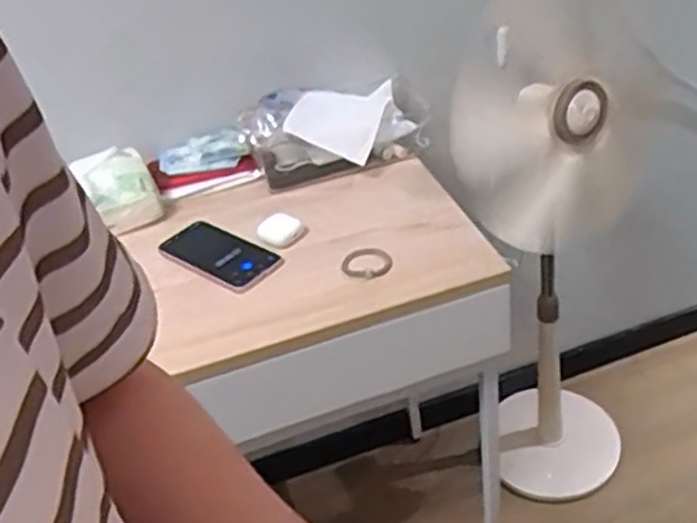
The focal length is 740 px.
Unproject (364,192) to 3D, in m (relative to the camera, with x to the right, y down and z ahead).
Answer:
(0.021, -0.092, 0.989)

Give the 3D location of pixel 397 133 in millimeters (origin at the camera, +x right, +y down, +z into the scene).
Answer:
(71, -184, 1056)

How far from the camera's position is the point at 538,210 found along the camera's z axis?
1039 mm

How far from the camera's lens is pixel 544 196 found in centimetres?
103.4

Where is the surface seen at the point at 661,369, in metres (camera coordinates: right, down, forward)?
(0.688, 0.238, 1.578)

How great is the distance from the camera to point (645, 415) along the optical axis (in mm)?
1503

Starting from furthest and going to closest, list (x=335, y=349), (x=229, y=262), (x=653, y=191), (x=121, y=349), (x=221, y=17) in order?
(x=653, y=191), (x=221, y=17), (x=229, y=262), (x=335, y=349), (x=121, y=349)

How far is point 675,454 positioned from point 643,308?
0.331 metres

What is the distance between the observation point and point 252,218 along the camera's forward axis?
958mm

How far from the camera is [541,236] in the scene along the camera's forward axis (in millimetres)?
1036

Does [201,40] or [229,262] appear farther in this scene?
[201,40]

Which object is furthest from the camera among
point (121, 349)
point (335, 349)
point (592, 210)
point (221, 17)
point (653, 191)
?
point (653, 191)

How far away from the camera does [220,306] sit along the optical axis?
82.4cm

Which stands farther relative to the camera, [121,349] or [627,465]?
[627,465]

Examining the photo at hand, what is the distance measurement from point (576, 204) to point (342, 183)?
32.6 centimetres

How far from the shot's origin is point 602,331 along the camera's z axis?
161.5 cm

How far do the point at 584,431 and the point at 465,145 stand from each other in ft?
2.302

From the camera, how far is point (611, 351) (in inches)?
63.77

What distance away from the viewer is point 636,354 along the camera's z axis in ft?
5.264

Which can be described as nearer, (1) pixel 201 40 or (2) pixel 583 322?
(1) pixel 201 40

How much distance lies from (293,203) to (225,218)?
0.089 metres

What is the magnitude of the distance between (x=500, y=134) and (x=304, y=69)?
39.1cm

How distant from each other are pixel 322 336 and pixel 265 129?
0.337 metres
